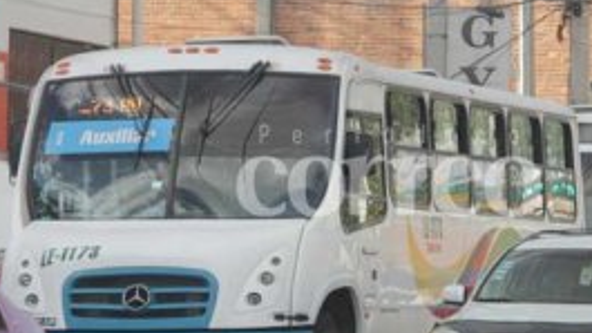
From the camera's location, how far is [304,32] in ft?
230

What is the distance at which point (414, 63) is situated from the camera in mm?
68000

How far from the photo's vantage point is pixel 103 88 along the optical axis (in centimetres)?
2454

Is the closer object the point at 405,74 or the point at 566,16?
the point at 405,74

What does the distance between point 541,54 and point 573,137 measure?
3652 centimetres

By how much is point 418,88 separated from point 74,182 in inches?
156

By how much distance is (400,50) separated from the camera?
68822 millimetres

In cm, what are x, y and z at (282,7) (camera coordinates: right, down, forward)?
(-34, -399, 7030)

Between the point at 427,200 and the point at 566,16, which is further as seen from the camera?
the point at 566,16

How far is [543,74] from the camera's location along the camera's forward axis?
68080 millimetres

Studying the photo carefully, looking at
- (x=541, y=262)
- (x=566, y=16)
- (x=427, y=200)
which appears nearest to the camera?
(x=541, y=262)

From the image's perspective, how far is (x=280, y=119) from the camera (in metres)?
24.0

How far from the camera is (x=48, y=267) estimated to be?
23.4 meters

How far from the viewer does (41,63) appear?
46.6 meters

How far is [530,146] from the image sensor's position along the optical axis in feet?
98.4

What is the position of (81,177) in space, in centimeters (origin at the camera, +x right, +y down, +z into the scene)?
(-185, 10, 2414)

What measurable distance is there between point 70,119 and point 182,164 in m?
1.11

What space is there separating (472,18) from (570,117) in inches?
375

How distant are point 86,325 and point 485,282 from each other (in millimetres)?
3347

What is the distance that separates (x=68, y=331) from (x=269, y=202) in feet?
6.69

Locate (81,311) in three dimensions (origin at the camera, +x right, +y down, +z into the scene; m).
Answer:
(-1.78, 1.21, 23.26)

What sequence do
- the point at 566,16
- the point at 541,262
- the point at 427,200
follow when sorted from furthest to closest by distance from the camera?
the point at 566,16
the point at 427,200
the point at 541,262

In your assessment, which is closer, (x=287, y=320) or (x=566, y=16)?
(x=287, y=320)
